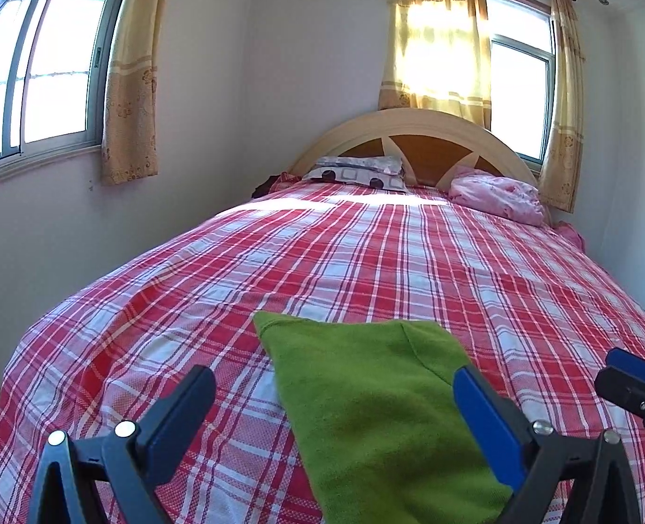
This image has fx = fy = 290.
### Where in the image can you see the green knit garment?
<379, 415>

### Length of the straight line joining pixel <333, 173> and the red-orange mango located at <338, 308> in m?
Not in view

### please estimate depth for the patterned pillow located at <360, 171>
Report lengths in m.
About 1.604 m

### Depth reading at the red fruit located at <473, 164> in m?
No red fruit in view

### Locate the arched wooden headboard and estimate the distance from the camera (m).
<416, 129>, 1.697 m

